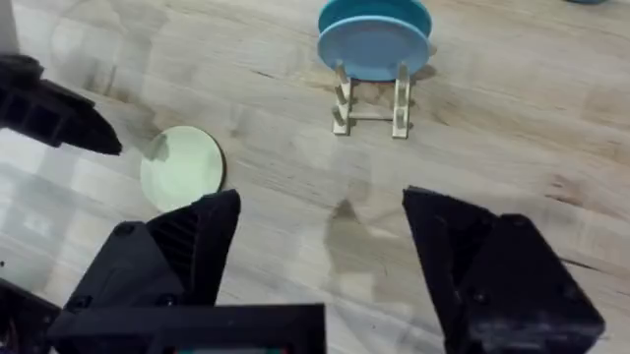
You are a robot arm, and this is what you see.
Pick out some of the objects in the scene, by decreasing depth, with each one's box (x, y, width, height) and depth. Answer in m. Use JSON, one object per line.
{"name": "light green plate", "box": [141, 126, 84, 86], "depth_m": 0.466}
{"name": "blue plate", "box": [318, 16, 111, 65], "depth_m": 0.359}

